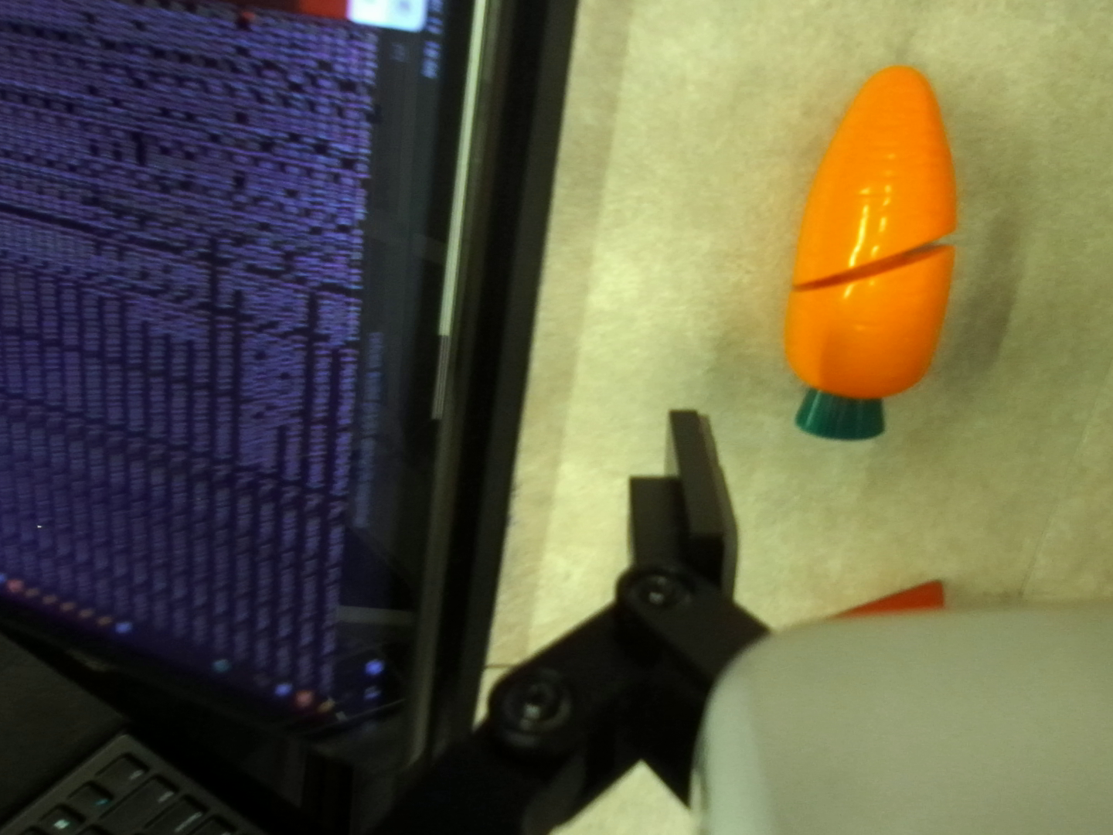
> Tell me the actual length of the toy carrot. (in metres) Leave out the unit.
0.08
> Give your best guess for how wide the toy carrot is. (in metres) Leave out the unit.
0.03
